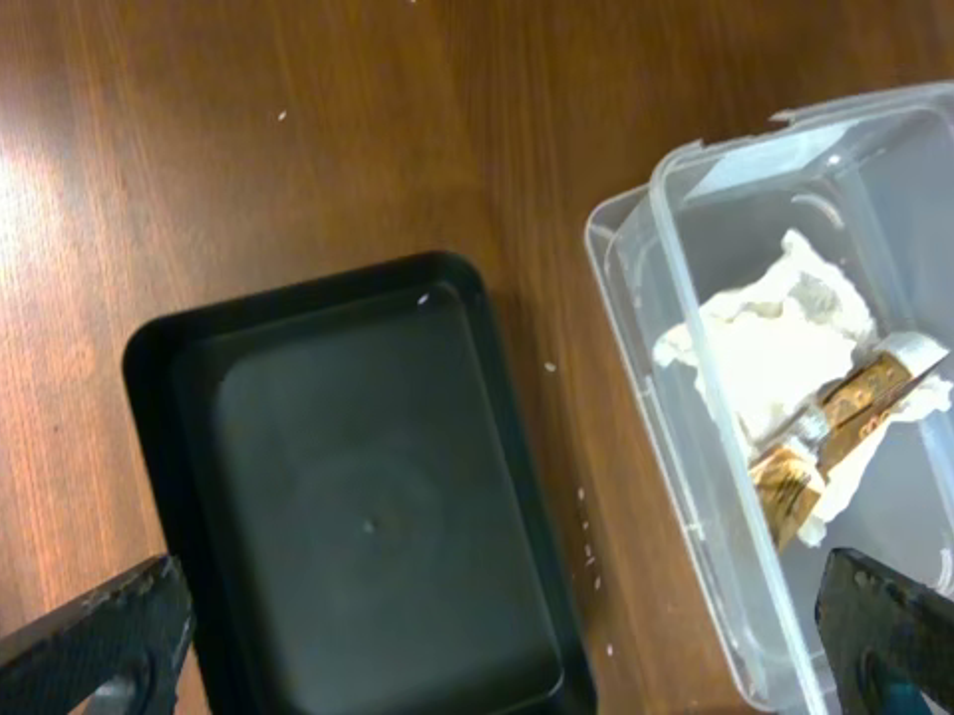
Input: lateral offset of the black tray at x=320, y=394 from the end effector's fingertips.
A. left by 0.11 m
B. right by 0.11 m
Output: A
Input: Along the line the hand is pointing, how far ahead of the fingertips does the black tray lie?
A. 0.56 m
B. 0.37 m
C. 0.84 m
D. 0.25 m
Output: D
